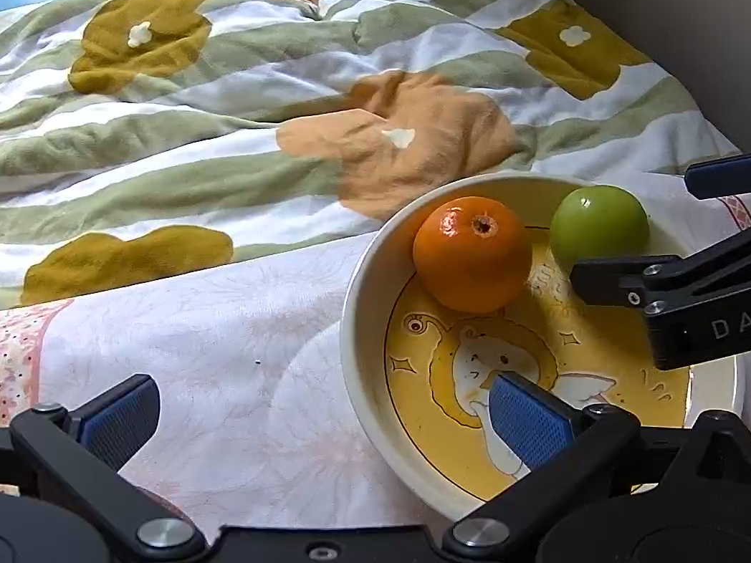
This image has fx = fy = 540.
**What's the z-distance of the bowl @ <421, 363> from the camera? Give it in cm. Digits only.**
24.8

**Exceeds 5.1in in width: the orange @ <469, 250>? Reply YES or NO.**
NO

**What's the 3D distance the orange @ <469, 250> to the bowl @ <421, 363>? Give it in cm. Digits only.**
5.8

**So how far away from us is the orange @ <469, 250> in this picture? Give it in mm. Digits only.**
237

